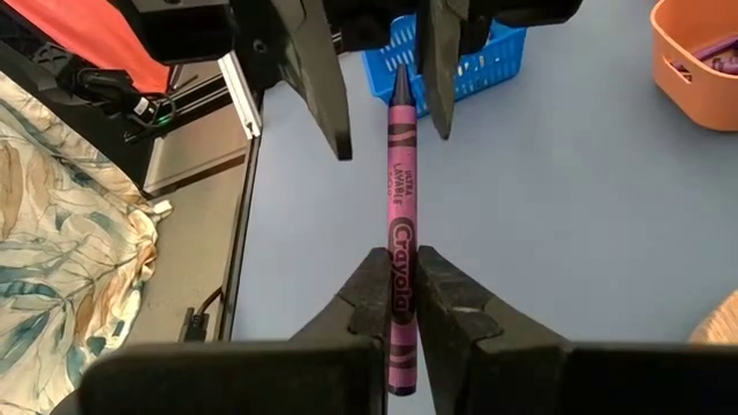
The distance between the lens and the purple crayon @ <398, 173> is 0.104 m.
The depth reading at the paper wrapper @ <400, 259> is 0.103 m.
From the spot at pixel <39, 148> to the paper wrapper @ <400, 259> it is 2.067 m.
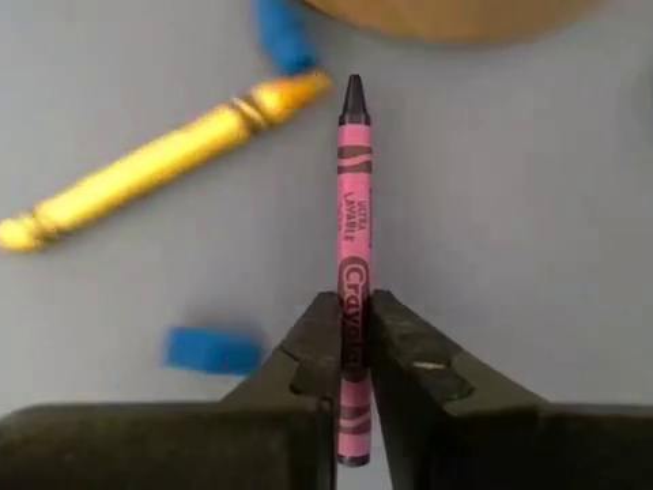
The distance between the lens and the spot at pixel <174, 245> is 0.119 m.
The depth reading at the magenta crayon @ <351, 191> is 0.104 m.
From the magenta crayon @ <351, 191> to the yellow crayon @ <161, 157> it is 0.049 m.
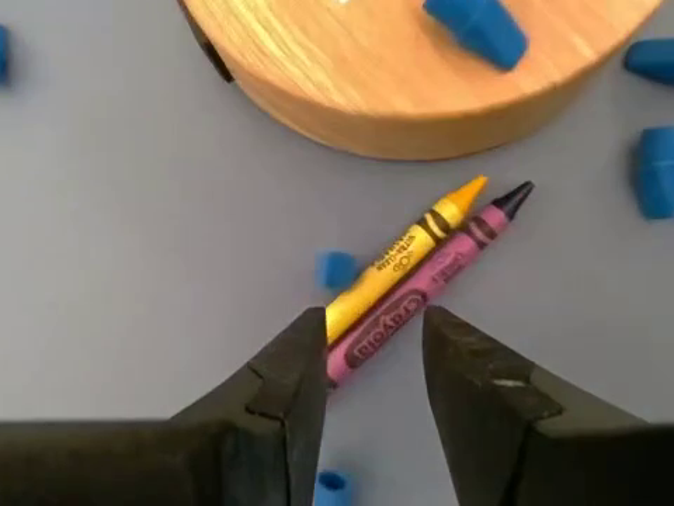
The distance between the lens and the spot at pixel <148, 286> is 0.146 m.
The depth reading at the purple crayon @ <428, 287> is 0.130 m.
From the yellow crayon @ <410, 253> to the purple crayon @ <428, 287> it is 0.011 m.
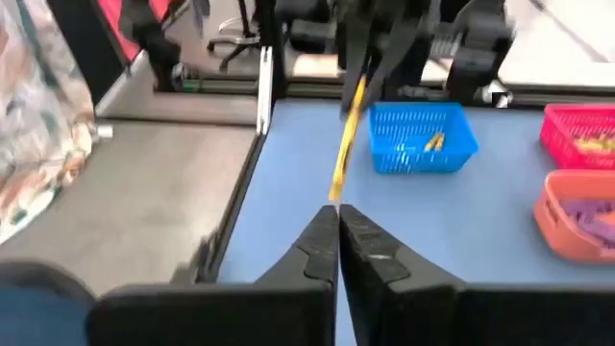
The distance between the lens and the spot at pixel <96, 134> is 1.875 m.
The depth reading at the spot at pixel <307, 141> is 0.560 m.
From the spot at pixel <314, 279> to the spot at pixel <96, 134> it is 2.224 m.
